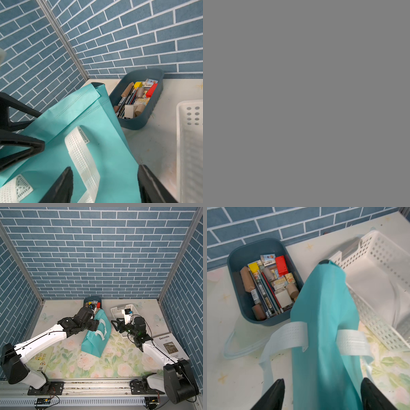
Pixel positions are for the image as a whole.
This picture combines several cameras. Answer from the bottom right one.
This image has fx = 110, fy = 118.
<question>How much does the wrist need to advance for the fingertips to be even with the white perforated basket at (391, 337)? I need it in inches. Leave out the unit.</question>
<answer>6.1</answer>
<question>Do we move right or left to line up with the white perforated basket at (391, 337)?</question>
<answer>right</answer>
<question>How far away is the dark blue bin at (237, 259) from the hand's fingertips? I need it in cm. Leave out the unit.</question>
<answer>41.5</answer>
